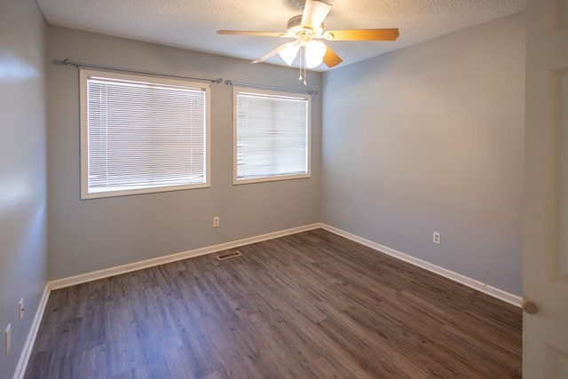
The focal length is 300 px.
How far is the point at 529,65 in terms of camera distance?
928 millimetres

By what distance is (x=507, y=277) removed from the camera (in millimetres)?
2615

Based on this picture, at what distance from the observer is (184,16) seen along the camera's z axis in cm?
250

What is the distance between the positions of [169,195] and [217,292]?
1299mm

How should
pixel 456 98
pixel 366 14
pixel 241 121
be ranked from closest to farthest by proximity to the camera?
pixel 366 14 < pixel 456 98 < pixel 241 121

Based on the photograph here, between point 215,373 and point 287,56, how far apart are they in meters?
2.29

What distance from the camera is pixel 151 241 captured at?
3328mm

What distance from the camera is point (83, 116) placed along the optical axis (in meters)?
2.84

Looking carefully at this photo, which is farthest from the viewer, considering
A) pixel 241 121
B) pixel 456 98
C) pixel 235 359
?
pixel 241 121

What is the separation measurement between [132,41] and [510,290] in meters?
4.32

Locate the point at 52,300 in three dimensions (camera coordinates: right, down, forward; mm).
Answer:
(-2039, 979, 2609)

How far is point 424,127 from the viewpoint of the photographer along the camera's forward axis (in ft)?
10.4

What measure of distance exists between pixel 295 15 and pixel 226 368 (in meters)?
2.67

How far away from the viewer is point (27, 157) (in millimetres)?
1948

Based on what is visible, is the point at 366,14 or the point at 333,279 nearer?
the point at 366,14

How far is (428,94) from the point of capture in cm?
312

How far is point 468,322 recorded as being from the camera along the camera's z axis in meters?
2.30

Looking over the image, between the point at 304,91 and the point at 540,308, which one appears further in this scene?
the point at 304,91

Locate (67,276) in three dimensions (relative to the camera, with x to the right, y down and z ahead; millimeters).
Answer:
(-2113, 847, 2881)

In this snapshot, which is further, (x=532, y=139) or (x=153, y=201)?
(x=153, y=201)

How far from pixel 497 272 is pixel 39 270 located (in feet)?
13.0

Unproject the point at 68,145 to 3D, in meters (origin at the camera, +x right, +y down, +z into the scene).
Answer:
(-2.04, -0.42, 2.81)

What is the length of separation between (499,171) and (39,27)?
403 cm
